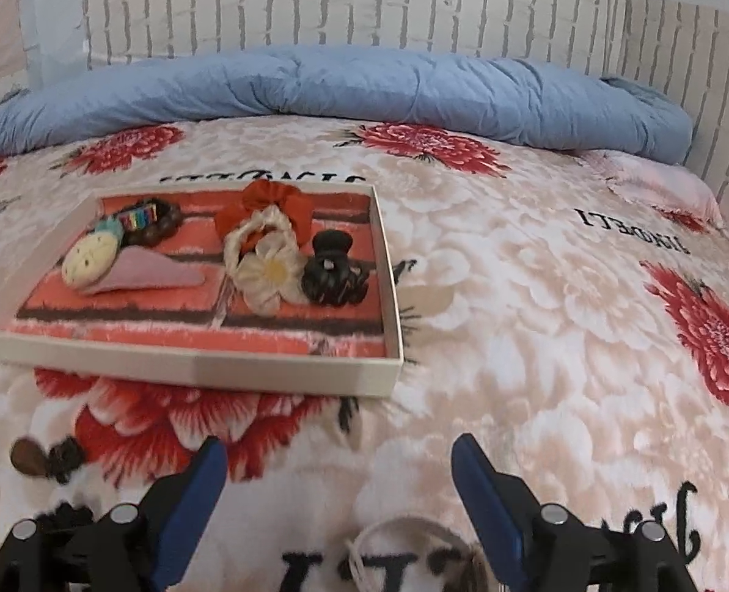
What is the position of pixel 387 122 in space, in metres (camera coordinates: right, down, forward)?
(0.051, -0.360, 0.723)

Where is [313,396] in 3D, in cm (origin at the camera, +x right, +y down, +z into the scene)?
(-3.1, 6.1, 22.1)

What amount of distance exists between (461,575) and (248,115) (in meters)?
0.830

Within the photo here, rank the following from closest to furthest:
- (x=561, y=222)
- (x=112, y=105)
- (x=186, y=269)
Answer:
(x=186, y=269), (x=561, y=222), (x=112, y=105)

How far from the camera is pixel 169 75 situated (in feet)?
2.138

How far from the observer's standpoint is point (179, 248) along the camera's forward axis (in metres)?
0.318

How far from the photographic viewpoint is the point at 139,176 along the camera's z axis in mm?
460

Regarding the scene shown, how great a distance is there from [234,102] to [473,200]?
1.823ft

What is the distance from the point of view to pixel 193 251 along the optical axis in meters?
0.316

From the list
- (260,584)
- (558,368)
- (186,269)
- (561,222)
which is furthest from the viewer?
(561,222)

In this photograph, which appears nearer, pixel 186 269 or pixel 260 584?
pixel 260 584

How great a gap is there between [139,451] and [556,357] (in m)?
0.288

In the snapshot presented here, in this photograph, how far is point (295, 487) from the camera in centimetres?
17.3

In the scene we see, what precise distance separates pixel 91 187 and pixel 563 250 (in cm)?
63.2

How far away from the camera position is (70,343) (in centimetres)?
17.9

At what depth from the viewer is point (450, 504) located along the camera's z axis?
173 millimetres

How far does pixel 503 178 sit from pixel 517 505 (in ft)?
1.808

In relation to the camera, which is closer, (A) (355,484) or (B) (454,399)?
(A) (355,484)

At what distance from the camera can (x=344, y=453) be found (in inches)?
7.62

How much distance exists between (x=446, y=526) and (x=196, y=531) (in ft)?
0.379

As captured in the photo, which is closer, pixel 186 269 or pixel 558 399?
pixel 558 399

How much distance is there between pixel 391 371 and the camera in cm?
20.5

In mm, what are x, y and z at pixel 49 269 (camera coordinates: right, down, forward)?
(-310, -37, 278)
